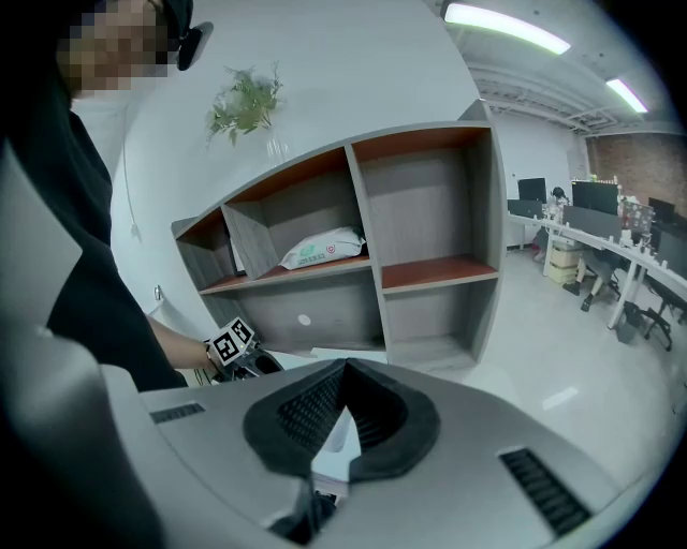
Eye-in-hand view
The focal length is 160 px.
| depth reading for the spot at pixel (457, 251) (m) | 0.371 |
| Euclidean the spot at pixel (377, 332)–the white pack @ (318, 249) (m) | 0.362 |
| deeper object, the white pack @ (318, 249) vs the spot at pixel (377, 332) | spot at pixel (377, 332) |
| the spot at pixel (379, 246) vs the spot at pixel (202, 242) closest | spot at pixel (379, 246) |
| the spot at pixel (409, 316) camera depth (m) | 0.483 |
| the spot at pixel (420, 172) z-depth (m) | 0.316 |
